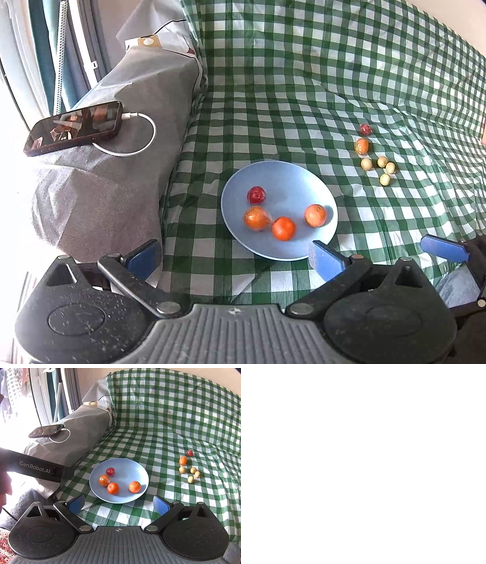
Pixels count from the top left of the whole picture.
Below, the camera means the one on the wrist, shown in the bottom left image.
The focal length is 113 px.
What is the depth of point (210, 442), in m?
0.529
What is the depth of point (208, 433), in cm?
51.4
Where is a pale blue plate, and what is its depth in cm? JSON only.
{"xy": [129, 466], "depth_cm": 42.5}
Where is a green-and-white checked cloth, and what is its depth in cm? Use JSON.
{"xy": [165, 421], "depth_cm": 59.2}
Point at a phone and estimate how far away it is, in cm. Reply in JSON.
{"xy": [46, 430], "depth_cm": 35.9}
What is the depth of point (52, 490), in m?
0.311
